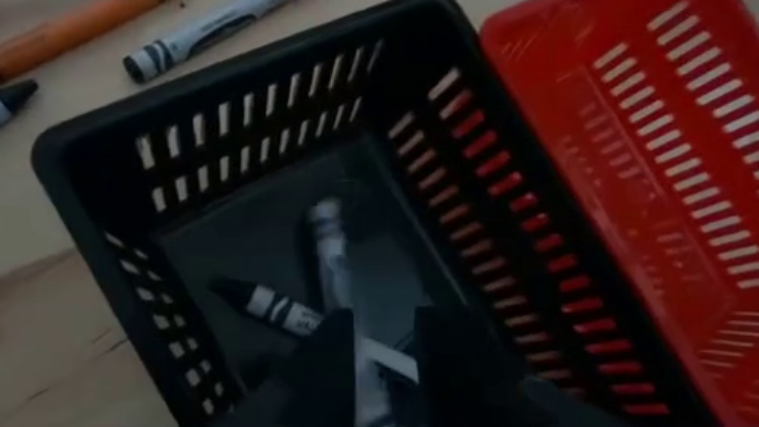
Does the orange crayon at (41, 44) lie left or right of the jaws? left
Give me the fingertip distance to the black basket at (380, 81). 0.08m
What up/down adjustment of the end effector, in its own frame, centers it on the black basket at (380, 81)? 0.05m up
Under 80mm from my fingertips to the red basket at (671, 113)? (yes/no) no
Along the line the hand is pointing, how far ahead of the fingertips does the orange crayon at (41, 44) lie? 0.06m
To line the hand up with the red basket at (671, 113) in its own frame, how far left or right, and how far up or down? 0.12m right and 0.04m up
